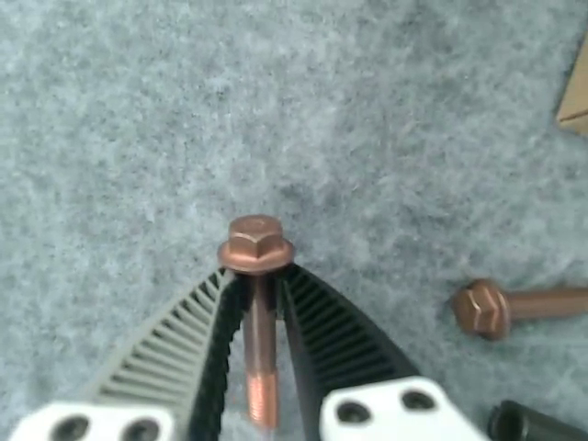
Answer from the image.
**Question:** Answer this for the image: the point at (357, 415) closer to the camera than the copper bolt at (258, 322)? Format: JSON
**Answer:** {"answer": true}

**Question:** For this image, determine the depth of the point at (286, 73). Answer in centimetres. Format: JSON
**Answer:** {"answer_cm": 14.2}

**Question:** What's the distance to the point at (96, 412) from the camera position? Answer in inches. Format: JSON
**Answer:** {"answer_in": 2.7}

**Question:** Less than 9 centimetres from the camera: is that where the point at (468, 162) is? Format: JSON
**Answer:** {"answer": false}

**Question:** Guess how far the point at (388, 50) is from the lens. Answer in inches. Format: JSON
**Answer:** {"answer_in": 5.6}

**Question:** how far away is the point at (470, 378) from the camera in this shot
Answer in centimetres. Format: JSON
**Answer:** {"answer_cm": 14.1}

